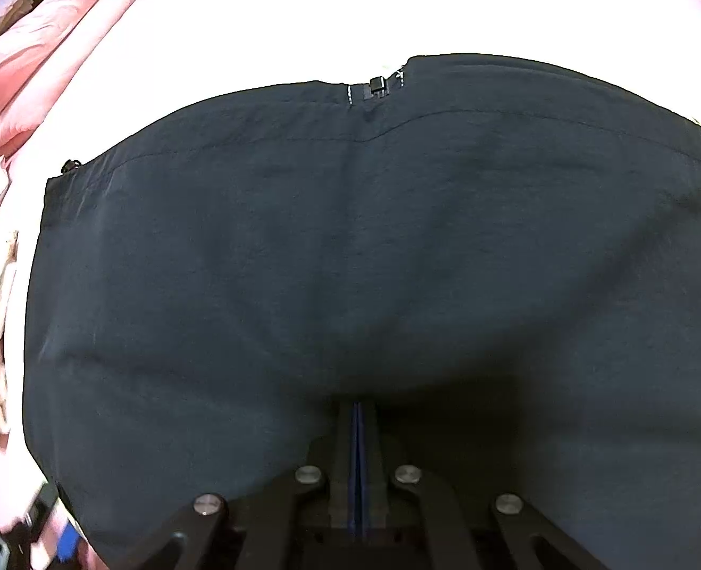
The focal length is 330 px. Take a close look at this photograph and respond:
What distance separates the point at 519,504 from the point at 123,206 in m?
0.267

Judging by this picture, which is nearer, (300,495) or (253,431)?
(300,495)

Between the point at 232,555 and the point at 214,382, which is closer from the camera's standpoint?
the point at 232,555

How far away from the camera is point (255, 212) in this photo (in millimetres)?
155

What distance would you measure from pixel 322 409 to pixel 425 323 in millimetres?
57

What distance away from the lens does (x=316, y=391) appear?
0.135 metres

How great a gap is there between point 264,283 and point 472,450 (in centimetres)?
11.4

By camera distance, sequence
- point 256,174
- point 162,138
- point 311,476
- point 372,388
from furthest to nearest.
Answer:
point 162,138 > point 256,174 > point 372,388 > point 311,476

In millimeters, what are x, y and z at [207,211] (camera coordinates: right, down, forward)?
(-77, -42, 164)

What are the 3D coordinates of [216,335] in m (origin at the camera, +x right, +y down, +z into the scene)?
(-0.065, 0.023, 0.149)

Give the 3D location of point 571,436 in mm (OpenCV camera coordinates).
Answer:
(86, 56, 96)

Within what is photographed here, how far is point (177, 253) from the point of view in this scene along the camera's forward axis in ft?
0.534

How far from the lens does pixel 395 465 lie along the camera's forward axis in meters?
0.084

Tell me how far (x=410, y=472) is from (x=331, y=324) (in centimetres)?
7.2

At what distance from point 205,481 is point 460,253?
0.160 meters

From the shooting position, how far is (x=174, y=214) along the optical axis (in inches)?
6.66

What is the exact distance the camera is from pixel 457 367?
11.6 centimetres

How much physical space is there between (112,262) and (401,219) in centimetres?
18.8

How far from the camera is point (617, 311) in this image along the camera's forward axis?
0.099 metres

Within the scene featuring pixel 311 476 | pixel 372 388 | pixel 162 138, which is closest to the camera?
pixel 311 476

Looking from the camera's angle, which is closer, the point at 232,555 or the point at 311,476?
the point at 232,555

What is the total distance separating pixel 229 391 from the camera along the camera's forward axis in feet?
0.479

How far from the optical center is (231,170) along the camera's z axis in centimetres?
16.5
